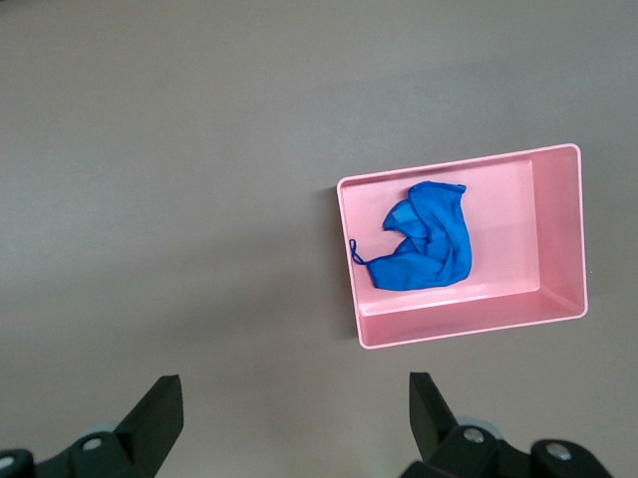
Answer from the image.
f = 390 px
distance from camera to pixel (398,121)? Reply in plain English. Around 59.0 centimeters.
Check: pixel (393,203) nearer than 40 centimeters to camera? no
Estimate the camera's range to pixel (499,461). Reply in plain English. It's roughly 9.9 centimeters from the lens.
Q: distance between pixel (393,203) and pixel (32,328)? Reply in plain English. It comes to 64.3 centimeters.
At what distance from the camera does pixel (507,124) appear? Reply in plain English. The camera is 59.0 centimeters from pixel (507,124).
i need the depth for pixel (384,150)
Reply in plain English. Approximately 59.8 centimeters.
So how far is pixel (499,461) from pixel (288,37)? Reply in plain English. Looks like 60.0 centimeters.
